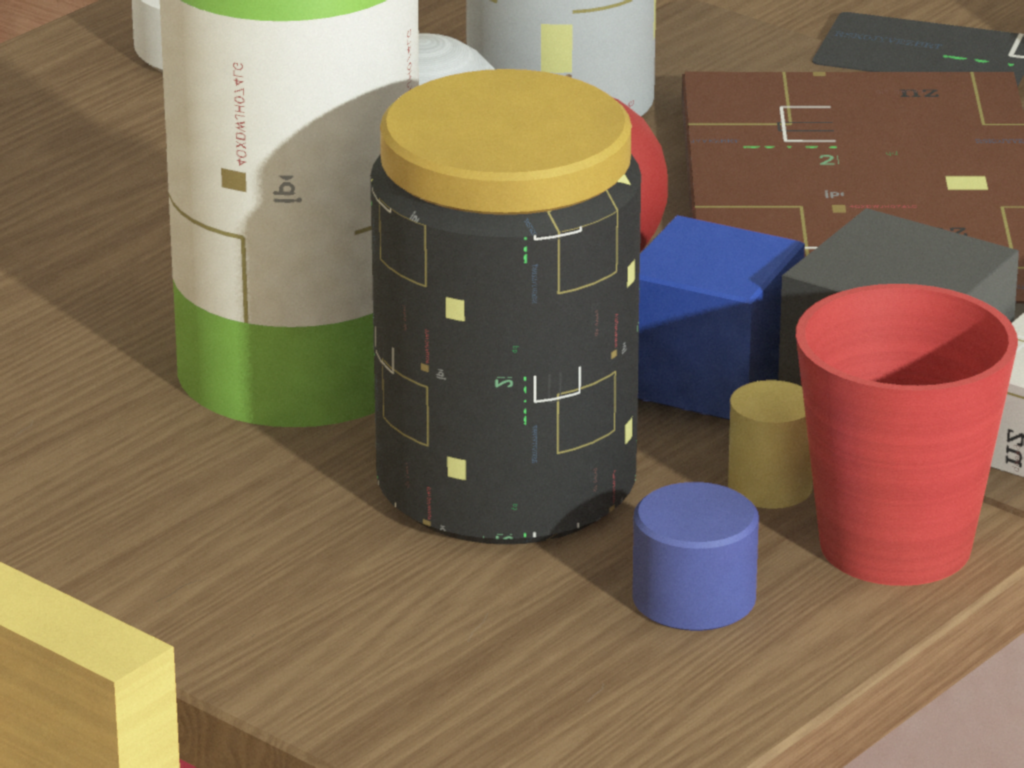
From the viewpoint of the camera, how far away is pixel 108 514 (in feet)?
4.464

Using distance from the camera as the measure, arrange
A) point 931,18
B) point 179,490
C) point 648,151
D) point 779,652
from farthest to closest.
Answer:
1. point 931,18
2. point 648,151
3. point 179,490
4. point 779,652

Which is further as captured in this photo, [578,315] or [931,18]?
[931,18]

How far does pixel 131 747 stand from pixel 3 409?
18.37 inches

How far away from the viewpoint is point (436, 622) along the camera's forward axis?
130.2 centimetres

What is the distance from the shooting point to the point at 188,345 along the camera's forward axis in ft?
4.658

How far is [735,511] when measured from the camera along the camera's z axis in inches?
51.08

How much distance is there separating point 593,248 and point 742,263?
12.5 centimetres

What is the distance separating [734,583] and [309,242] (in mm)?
199

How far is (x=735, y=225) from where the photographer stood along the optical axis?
151.4 cm

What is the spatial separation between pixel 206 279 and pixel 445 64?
168 millimetres

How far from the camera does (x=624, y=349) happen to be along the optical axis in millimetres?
1327

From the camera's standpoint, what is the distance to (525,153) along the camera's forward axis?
128.7 centimetres

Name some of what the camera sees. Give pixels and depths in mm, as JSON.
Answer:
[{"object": "cylinder", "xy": [769, 445], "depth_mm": 1352}, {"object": "card", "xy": [918, 47], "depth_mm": 1679}]

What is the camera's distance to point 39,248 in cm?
153.0

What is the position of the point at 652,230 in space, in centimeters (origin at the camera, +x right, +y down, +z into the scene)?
(5.2, -5.6, 148.5)

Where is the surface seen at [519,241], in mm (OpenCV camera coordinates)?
(2, -45, 1281)

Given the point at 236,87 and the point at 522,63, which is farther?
the point at 522,63
